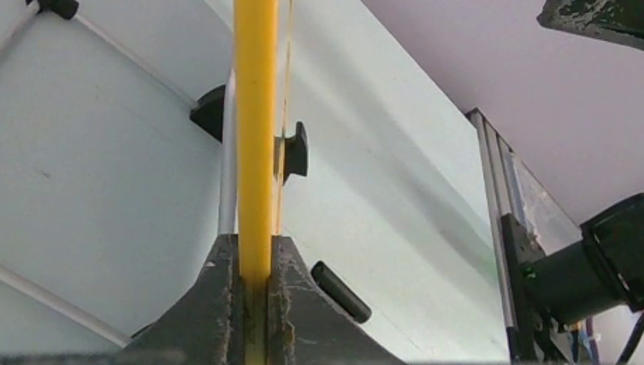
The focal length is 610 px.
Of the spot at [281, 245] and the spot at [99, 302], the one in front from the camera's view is the spot at [281, 245].
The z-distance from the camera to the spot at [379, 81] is 24.0 inches.
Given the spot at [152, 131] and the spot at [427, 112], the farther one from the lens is the spot at [427, 112].
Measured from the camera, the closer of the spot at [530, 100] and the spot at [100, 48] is the spot at [100, 48].
